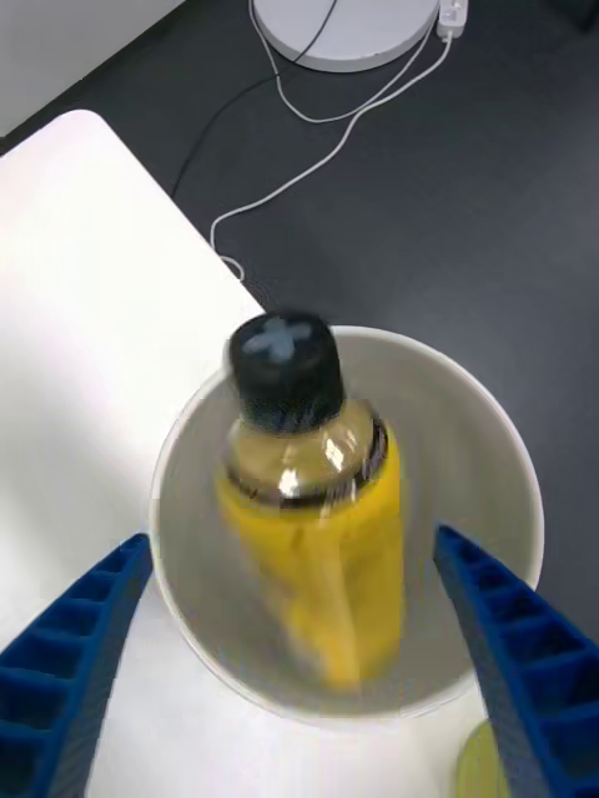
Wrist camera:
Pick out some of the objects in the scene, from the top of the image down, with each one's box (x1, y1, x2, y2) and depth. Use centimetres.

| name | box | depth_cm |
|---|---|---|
| white round base | [255, 0, 438, 72] | 144.5 |
| white power strip | [437, 0, 468, 40] | 144.0 |
| white bowl | [150, 327, 544, 722] | 31.7 |
| green object | [455, 721, 510, 798] | 39.8 |

